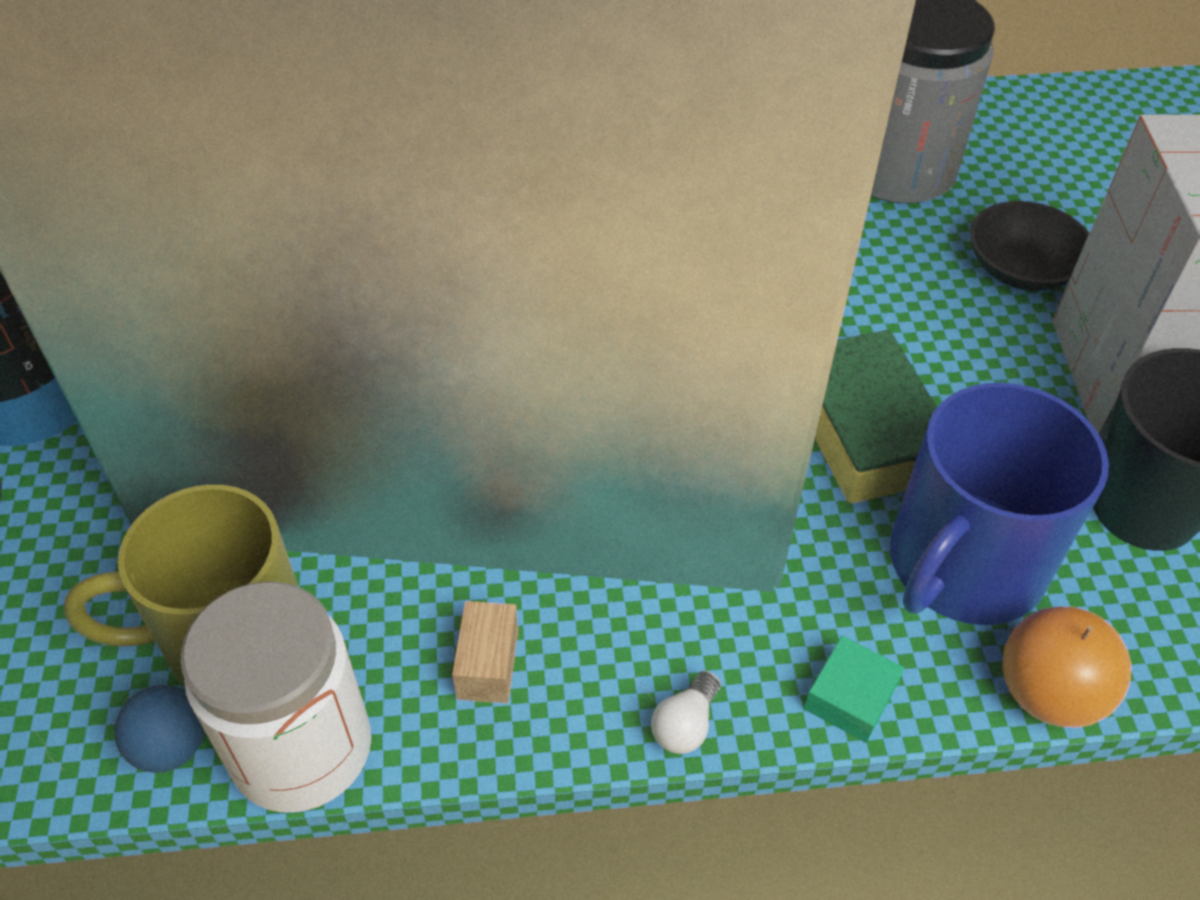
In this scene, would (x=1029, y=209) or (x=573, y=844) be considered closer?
(x=1029, y=209)

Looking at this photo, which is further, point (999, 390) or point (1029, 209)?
point (1029, 209)

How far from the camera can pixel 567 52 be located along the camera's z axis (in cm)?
42.4

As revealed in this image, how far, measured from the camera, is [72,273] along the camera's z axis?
0.534m

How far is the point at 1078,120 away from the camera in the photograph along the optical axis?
96.1 centimetres

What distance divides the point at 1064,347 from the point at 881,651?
0.902 ft

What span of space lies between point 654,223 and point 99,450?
0.339 metres

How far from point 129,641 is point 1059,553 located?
489mm

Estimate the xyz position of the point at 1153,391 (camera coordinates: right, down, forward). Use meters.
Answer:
(0.319, -0.034, 0.692)

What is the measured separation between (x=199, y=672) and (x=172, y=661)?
10.1 centimetres

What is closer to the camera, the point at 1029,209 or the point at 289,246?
the point at 289,246

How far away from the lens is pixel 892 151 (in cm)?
85.6

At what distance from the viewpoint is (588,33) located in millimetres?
417

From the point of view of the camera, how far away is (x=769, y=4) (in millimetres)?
402

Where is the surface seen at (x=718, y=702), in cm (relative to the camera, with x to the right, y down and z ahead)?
(6.3, 13.4, 63.7)

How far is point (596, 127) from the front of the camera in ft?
1.467

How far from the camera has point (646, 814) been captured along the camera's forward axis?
4.088 ft
